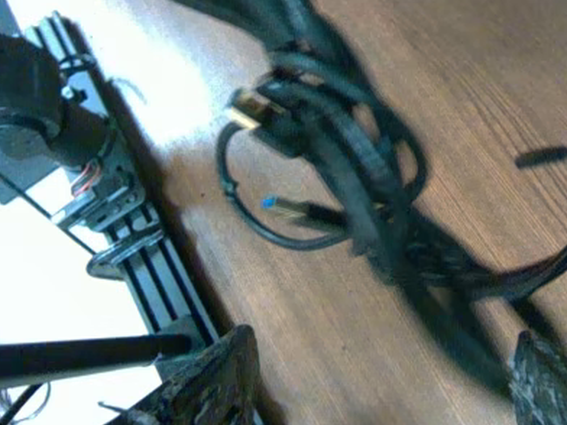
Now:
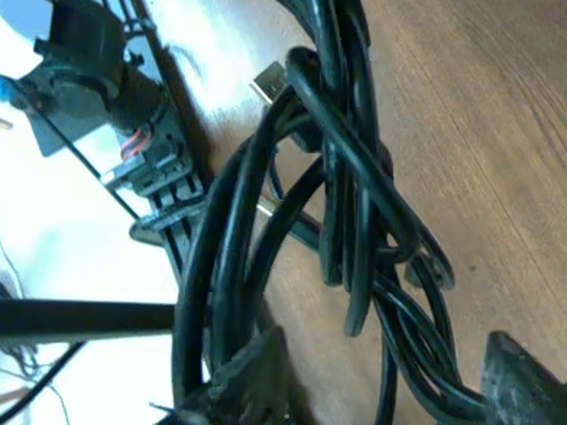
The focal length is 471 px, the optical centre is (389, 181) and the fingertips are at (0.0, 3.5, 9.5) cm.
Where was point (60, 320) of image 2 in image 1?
[21, 361]
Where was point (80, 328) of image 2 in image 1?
[40, 369]
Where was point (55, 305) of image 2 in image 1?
[17, 348]
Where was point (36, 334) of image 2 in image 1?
out of view
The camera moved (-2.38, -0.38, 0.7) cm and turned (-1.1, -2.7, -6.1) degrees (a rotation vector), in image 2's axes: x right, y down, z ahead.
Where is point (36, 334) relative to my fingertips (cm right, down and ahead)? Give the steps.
In image 1: out of view, so can't triangulate
Depth ≈ 25.0 cm
Right of the camera ≈ -19.0 cm
Down from the camera ≈ 8.2 cm
Offset = (right, down, depth) - fingertips = (-19.0, 8.2, 25.0) - (0.0, 3.5, 9.5) = (-19.0, 4.7, 15.5) cm
Between the fingers? no
